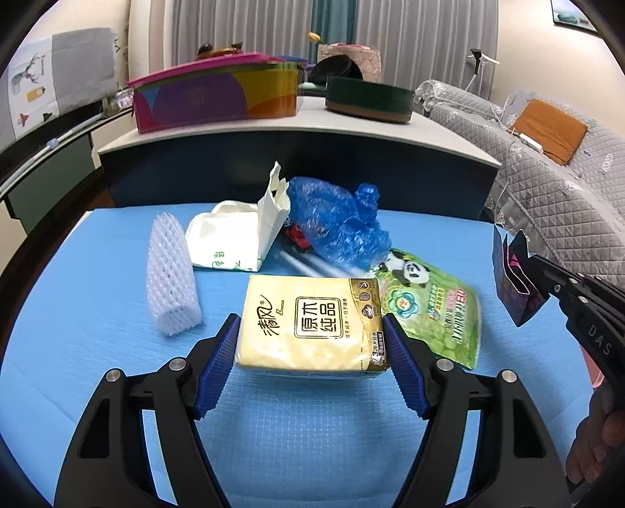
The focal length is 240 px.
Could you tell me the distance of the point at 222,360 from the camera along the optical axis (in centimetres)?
8.5

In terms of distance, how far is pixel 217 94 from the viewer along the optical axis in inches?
9.00

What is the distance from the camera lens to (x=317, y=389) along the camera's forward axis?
14.1cm

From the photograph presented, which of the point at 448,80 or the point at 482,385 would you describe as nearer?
the point at 482,385

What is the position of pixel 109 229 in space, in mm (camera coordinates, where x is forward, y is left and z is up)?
(243, 282, 35)

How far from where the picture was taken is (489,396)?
5.6 cm

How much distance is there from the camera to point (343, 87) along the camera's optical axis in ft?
0.914

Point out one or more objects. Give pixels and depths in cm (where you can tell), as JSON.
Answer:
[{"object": "blue table", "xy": [98, 274]}, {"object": "yellow tissue pack", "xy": [311, 322], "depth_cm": 11.0}]

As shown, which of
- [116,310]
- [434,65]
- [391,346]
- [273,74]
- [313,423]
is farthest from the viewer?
[434,65]

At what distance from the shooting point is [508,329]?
0.562 feet

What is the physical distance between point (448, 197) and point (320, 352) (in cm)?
28.3

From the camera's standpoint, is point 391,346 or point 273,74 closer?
point 391,346

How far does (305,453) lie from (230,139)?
0.970 ft

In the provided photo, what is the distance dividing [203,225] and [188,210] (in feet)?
0.216

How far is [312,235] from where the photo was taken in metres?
0.188

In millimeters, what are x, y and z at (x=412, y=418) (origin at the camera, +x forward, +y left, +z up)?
(124, -67, -110)

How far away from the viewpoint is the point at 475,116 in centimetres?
110.5

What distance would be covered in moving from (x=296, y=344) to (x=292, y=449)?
0.254 ft
